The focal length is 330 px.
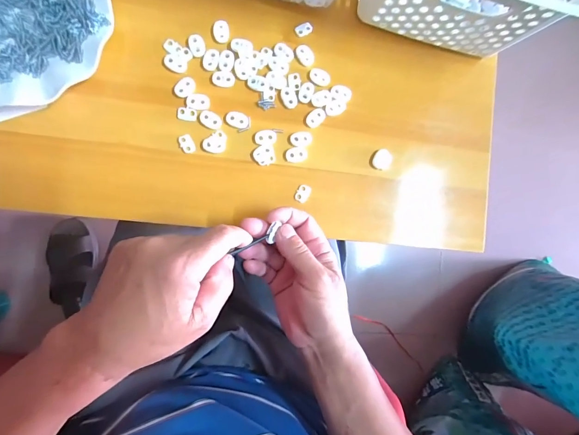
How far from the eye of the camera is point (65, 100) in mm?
329

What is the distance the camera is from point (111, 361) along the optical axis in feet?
0.705

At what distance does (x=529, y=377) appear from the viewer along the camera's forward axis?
0.664 meters

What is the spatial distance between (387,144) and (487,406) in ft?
2.473

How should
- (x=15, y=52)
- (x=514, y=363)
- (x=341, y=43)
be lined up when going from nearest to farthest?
(x=15, y=52), (x=341, y=43), (x=514, y=363)

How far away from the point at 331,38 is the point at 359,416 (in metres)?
0.401

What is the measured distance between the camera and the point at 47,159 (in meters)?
0.312

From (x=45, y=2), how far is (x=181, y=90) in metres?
0.143

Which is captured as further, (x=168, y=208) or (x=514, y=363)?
(x=514, y=363)

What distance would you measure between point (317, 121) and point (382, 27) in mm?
130

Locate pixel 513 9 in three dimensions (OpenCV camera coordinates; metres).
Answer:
(0.206, -0.191, 0.299)

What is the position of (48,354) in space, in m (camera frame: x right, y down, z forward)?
(-0.163, 0.092, 0.219)

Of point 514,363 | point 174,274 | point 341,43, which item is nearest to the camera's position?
point 174,274

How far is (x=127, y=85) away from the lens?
33.6cm

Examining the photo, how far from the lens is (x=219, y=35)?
1.123 ft

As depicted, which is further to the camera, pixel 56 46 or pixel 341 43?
pixel 341 43

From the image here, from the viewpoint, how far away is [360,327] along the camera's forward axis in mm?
980

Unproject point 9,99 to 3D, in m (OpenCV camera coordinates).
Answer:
(-0.256, -0.108, 0.297)

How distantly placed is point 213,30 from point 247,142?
0.121m

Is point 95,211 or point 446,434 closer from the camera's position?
point 95,211

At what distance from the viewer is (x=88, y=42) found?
308 mm

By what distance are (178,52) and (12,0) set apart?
15.5 centimetres

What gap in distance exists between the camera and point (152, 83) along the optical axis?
0.336 metres
